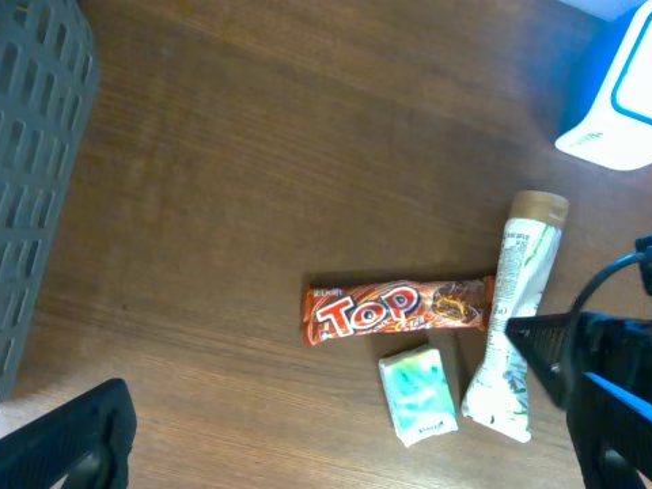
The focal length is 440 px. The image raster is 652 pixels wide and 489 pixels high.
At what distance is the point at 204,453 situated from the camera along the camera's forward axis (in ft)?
1.28

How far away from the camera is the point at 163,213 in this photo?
38.8 centimetres

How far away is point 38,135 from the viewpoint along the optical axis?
1.009ft

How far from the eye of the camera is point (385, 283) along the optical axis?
15.71 inches

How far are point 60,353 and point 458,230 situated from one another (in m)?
0.36

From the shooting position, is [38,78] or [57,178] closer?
[38,78]

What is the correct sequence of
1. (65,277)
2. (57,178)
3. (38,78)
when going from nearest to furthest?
1. (38,78)
2. (57,178)
3. (65,277)

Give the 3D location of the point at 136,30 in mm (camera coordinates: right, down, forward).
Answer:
(-161, -183, 387)

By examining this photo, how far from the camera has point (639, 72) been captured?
346mm

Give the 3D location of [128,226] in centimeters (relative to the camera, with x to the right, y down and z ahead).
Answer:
(-16.7, -1.6, 38.5)

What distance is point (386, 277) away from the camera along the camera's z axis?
1.328ft

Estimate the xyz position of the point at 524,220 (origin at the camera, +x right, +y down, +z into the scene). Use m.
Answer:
(0.174, -0.021, 0.375)

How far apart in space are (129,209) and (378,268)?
222 millimetres

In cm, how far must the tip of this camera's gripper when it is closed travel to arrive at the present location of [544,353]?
26.7

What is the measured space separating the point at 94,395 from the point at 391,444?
371 millimetres

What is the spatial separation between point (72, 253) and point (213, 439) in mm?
199

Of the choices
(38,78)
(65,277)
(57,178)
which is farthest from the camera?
(65,277)

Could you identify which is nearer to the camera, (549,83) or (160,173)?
(160,173)

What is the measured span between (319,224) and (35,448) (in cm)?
33.6

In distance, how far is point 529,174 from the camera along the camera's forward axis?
1.369ft

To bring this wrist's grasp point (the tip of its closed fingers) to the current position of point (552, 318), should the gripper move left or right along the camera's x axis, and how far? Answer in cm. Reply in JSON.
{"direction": "right", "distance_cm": 15.7}

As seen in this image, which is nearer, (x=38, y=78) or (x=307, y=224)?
(x=38, y=78)

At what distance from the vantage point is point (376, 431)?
40.3 cm

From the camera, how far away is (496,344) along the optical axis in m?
0.37

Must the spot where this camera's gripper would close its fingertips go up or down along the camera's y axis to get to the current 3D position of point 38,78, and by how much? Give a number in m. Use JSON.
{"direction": "up", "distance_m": 0.139}

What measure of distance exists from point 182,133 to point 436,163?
0.752 ft

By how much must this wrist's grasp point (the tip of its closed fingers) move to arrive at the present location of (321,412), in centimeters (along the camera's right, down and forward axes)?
(-0.9, 11.8, 30.4)
